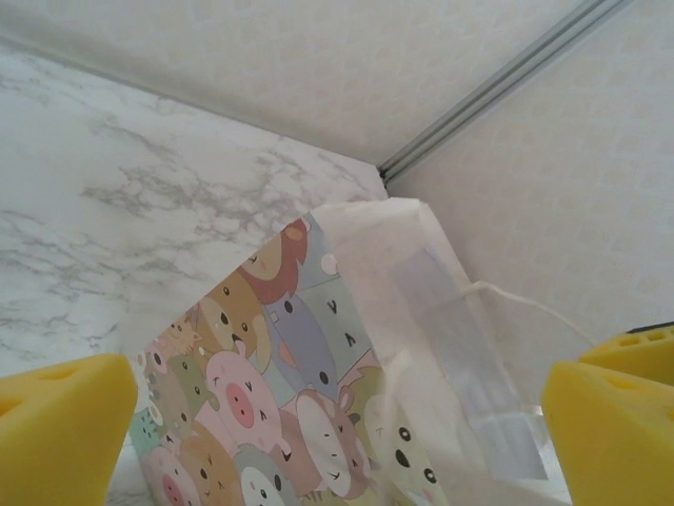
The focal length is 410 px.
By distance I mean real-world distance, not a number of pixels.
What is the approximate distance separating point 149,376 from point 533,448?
0.822ft

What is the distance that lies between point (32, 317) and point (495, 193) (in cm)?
70.8

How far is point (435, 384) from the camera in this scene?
26.0 cm

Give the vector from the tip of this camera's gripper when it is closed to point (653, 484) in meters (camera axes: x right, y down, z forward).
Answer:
(0.049, 0.007, -0.031)

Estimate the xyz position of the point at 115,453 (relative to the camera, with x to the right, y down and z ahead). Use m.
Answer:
(-0.048, 0.044, 0.089)

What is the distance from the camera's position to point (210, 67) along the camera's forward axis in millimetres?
547

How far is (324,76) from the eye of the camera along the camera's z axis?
62.1cm

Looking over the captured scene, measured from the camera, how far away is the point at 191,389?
0.252 metres

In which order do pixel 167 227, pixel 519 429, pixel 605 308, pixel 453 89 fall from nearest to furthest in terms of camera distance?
pixel 519 429
pixel 167 227
pixel 605 308
pixel 453 89

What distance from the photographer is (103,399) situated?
84mm

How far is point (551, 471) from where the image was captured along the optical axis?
0.234 m

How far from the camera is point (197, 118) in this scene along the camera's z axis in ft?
1.841

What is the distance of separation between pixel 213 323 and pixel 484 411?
0.170m

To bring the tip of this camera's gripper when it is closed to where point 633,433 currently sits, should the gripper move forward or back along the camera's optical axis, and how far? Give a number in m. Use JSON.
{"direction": "back", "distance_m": 0.028}

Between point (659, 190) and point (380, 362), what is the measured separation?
25.07 inches

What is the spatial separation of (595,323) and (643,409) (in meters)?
0.673

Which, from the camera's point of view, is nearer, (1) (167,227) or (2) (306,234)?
(2) (306,234)

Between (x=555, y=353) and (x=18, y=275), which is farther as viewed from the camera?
(x=555, y=353)

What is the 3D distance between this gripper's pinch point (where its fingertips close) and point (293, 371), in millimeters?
104

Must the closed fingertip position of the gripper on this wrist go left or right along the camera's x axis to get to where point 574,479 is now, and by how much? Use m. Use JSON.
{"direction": "right", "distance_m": 0.048}

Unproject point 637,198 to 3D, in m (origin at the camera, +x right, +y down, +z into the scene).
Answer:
(0.449, -0.078, 0.607)

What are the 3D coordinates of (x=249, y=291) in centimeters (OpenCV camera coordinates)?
(-4.2, 2.0, 20.1)

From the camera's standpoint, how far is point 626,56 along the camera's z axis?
2.053ft

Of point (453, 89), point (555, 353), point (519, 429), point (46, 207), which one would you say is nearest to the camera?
point (519, 429)

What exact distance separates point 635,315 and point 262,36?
655 mm

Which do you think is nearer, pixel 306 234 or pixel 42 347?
pixel 306 234

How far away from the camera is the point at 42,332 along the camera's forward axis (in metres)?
0.322
